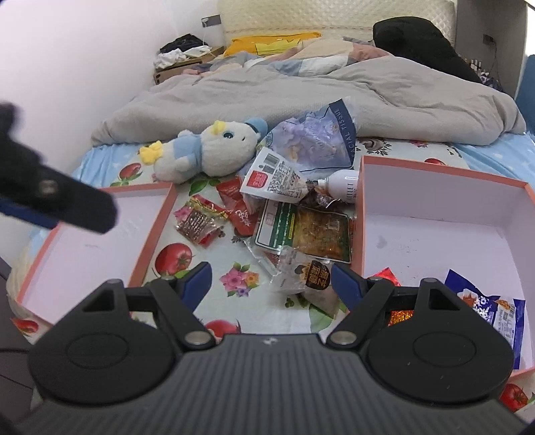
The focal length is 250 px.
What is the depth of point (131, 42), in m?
1.21
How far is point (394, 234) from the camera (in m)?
0.37
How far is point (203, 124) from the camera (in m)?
0.60
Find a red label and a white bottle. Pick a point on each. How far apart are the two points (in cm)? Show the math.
Red label: pixel (257, 180), depth ≈ 37.4 cm
White bottle: pixel (340, 184), depth ≈ 40.6 cm
Gap in the image plane ≈ 13.8 cm
Depth gap = 40.6 − 37.4 = 3.2 cm
Straight-line distance = √(gap in the image plane² + depth gap²) = √(13.8² + 3.2²) = 14.2 cm
